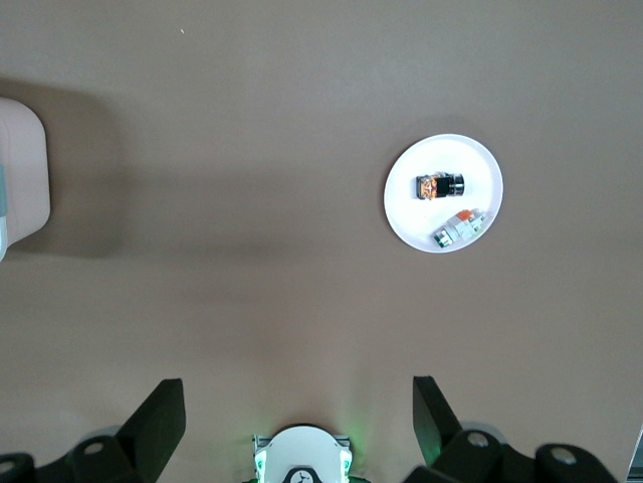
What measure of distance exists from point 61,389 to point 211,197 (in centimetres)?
47.2

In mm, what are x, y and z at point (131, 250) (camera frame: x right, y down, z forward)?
(-314, 12, 631)

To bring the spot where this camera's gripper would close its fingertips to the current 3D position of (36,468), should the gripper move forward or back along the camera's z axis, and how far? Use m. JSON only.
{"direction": "back", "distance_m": 0.060}

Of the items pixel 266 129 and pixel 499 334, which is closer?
pixel 266 129

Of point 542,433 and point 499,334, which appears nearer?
point 499,334

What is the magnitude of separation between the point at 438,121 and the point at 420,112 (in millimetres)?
31

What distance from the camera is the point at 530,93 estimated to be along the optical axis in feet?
1.871

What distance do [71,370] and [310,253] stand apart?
1.606 ft

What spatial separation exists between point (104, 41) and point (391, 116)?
1.371ft

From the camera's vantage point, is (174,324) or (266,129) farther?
(174,324)

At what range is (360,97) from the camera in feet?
1.863

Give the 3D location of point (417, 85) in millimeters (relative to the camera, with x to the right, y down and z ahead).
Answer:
(137, -230, 564)

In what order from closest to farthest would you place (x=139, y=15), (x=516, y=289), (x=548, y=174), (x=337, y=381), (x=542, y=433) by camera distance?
(x=139, y=15) → (x=548, y=174) → (x=516, y=289) → (x=337, y=381) → (x=542, y=433)

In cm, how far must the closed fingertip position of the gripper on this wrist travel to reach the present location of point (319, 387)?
59.5

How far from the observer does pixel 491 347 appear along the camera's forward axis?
70.2 cm

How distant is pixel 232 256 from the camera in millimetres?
638

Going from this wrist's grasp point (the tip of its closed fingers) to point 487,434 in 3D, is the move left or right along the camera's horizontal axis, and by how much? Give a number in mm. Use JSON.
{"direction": "right", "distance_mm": 56}

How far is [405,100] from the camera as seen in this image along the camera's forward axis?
57.1 cm

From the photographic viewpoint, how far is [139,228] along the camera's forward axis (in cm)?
62.0

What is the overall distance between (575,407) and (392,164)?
0.600m

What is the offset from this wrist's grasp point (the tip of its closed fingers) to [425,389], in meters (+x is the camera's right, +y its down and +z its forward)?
(0.046, -0.009, -0.029)

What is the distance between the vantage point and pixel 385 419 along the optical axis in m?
0.746

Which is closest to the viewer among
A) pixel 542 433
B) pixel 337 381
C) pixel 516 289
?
pixel 516 289

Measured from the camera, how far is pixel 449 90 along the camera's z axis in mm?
567

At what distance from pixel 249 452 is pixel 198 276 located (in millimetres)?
382

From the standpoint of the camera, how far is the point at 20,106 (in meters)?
0.527

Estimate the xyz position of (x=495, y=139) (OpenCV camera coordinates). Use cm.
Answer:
(26.2, -15.8, 59.0)
